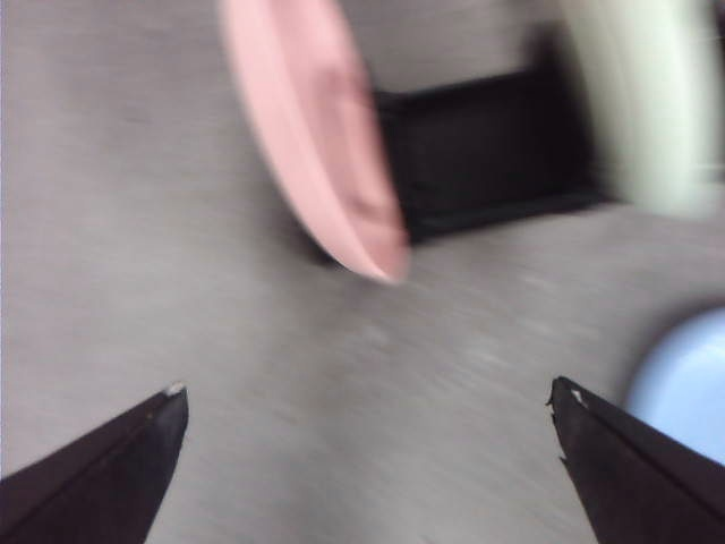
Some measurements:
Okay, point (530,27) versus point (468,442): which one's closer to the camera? Point (468,442).
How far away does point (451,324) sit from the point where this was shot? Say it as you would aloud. Thirty-seven centimetres.
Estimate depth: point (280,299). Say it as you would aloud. Thirty-eight centimetres.
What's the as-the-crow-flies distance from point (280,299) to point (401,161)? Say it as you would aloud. Fourteen centimetres.
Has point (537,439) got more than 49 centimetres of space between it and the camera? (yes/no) No.
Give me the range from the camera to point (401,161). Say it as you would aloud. Thirty-eight centimetres.
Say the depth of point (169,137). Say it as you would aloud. Forty-two centimetres.
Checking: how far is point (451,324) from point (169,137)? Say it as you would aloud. Twenty-seven centimetres.
